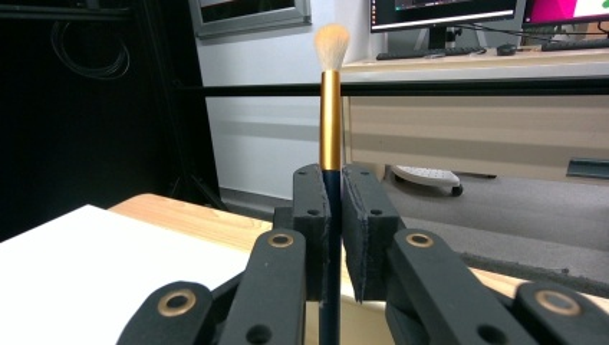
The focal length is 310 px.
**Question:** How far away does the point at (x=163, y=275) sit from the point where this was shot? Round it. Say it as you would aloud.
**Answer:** thirty-four centimetres

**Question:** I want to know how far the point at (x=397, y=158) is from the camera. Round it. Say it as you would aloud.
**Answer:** one hundred thirty-three centimetres

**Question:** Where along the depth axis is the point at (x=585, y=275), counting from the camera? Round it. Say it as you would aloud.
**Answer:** one hundred fourteen centimetres

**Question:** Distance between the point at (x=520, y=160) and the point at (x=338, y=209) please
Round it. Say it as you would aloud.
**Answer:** one hundred twenty-five centimetres

